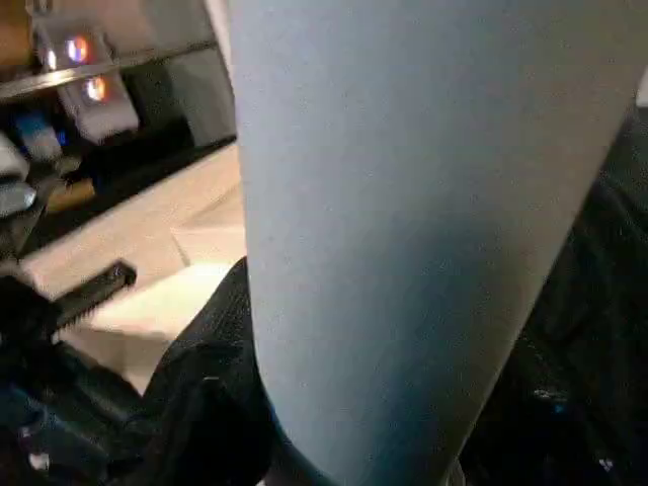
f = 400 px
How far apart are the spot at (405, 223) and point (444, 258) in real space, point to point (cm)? It's about 0.7 centimetres.
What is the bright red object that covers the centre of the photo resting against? The object in the centre is pale grey, not red.
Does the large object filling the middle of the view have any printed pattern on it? No, its surface looks plain, with only soft shading across it.
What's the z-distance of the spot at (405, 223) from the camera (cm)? Around 4.7 centimetres.
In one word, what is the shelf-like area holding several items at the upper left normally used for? Storage
